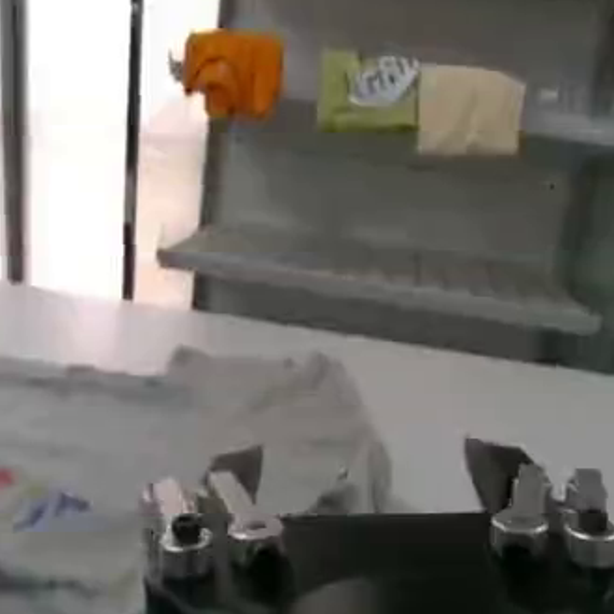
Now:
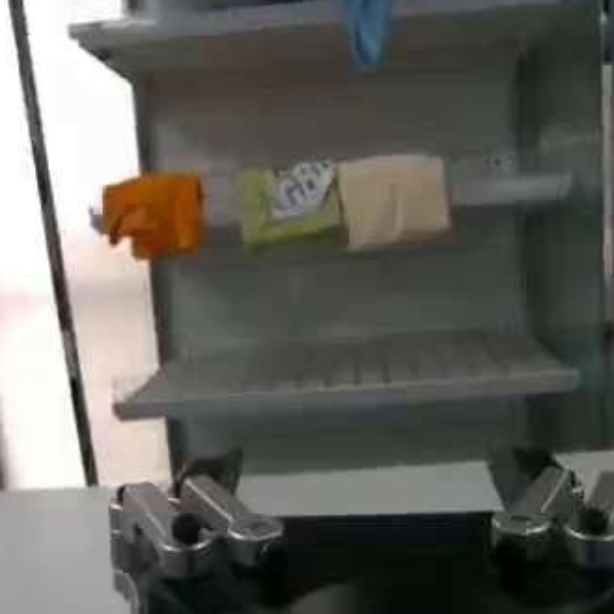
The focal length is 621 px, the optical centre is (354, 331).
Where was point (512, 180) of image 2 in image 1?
[584, 120]
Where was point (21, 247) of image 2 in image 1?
[81, 80]
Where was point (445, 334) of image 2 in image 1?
[477, 259]
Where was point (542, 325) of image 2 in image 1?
[572, 271]
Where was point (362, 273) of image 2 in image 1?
[413, 181]
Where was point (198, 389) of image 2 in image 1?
[237, 255]
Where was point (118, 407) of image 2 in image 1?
[160, 254]
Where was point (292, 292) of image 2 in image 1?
[341, 184]
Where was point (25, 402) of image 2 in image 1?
[58, 234]
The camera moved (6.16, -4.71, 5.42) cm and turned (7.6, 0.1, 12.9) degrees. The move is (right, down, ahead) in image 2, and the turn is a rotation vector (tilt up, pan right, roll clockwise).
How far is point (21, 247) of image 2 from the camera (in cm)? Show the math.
Match in image 1: (81, 80)
Lens distortion: small
With the camera's turn undone = (81, 80) rotated by (-7.6, -0.1, -12.9) degrees = (51, 234)
Disparity in x = 51 − 21 = 30 px
Pixels from centre = 51 − 354 = -303 px
Depth = (focal length × move right − pixels from centre × move ahead) ÷ disparity = (621 × 6.16 − (-303) × 5.42) ÷ 30 = (3825.36 − (-1642.26)) ÷ 30 = 5467.62 ÷ 30 = 182.3 cm
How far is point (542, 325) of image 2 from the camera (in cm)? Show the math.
Match in image 1: (572, 271)
Lens distortion: small
With the camera's turn undone = (572, 271) rotated by (-7.6, -0.1, -12.9) degrees = (559, 306)
Disparity in y = 306 − 325 = -19 px
Pixels from centre = 306 − 331 = -25 px
Depth = (focal length × move down − pixels from centre × move ahead) ÷ disparity = (621 × (-4.71) − (-25) × 5.42) ÷ (-19) = (-2924.91 − (-135.5)) ÷ (-19) = -2789.41 ÷ (-19) = 146.8 cm
